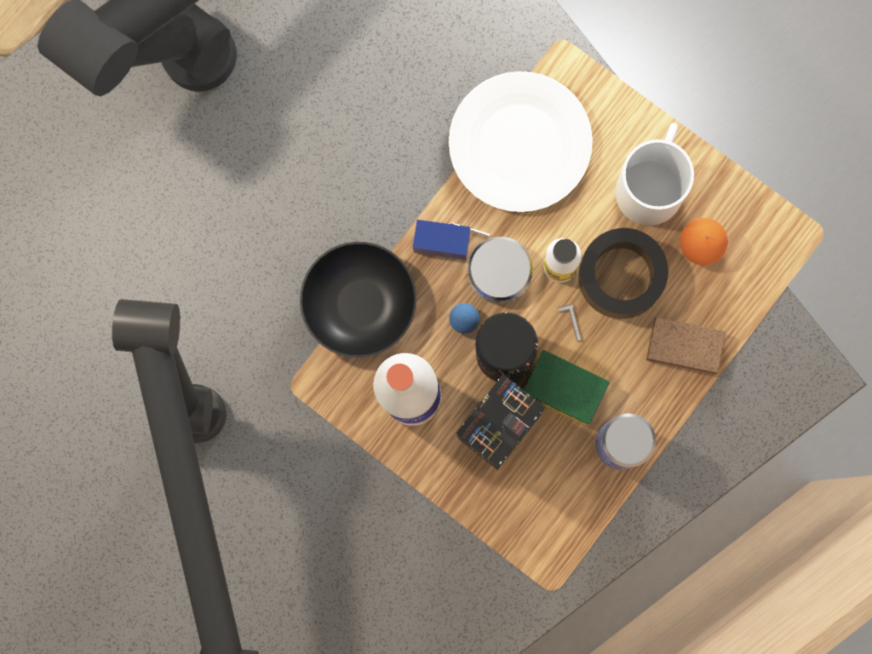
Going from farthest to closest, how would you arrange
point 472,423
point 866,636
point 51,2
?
point 866,636 > point 51,2 > point 472,423

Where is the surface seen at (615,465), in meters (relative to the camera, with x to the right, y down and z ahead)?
(0.224, 0.173, 1.918)

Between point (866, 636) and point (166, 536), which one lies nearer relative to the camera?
point (166, 536)

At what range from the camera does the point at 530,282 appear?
2.01 meters

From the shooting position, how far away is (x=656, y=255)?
1985 mm

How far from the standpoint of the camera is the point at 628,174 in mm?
2044

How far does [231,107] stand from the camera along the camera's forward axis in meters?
2.08

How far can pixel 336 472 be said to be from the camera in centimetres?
201.5

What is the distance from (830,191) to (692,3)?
0.44 meters

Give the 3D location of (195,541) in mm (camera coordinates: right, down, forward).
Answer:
(-266, 237, 1701)

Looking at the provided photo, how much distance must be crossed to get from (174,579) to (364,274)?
1.540 feet

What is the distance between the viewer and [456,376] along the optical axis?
2023mm

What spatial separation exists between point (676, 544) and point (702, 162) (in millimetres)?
980

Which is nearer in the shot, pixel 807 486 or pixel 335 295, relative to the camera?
pixel 335 295

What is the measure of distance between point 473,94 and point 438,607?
67.8 centimetres

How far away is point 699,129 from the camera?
113.98 inches

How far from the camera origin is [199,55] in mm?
1958
